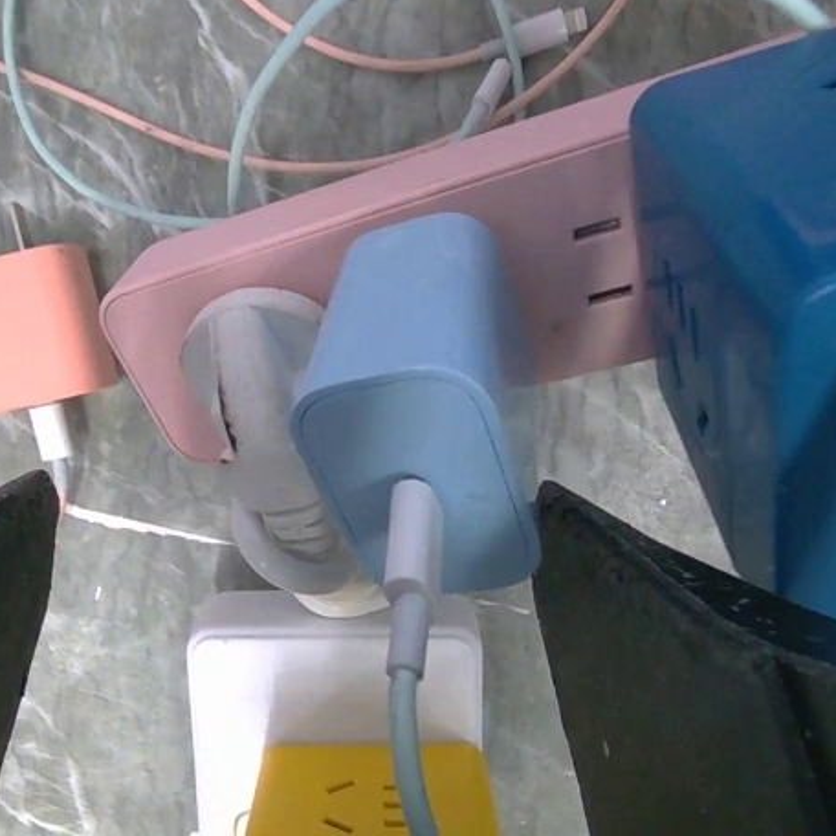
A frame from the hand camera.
Distance from the claw tips to the pink power strip is estimated at 70 mm.
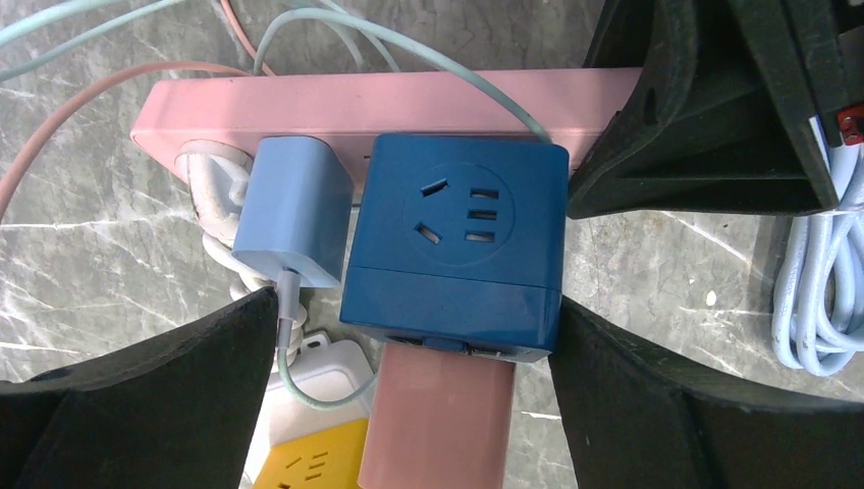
Distance from the claw tips to the pink power strip is estimated at 67 mm.
